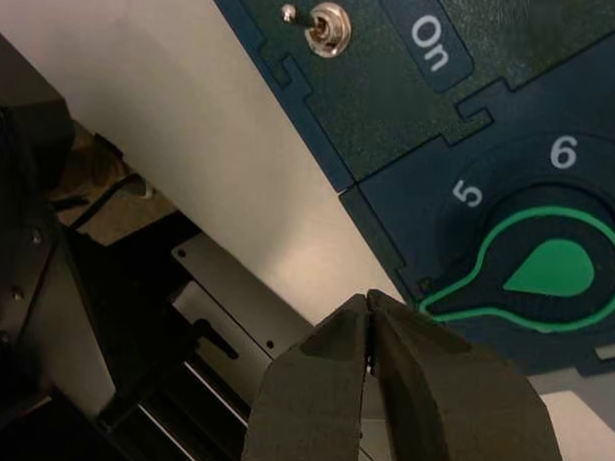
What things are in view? Green-marked knob, toggle switch, dark panel, gripper fingers, pale surface, metal hardware
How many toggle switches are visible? There is one toggle switch.
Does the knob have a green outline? Yes, the knob has a green outline.
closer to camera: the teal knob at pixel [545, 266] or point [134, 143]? It's the teal knob at pixel [545, 266].
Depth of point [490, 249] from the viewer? Around 5 inches.
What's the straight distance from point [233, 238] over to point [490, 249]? Close to 9 inches.
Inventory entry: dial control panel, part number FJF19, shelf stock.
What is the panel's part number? FJF19
